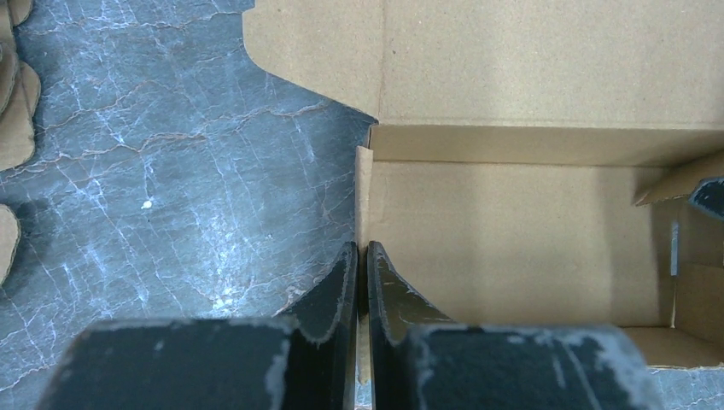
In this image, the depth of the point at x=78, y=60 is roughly 17.0 centimeters.
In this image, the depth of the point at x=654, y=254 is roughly 19.4 centimeters.
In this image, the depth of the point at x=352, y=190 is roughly 18.9 centimeters.
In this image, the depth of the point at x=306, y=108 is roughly 18.6 centimeters.
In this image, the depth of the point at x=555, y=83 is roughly 14.0 centimeters.
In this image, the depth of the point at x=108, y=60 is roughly 17.2 centimeters.
